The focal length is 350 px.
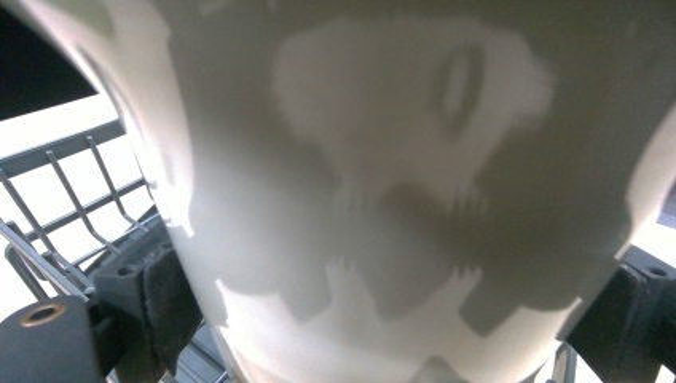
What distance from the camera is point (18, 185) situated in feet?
1.011

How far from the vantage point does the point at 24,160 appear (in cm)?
16.2

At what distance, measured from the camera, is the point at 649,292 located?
0.204 feet

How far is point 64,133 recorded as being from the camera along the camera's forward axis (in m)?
0.388

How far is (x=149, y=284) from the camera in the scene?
0.063 metres
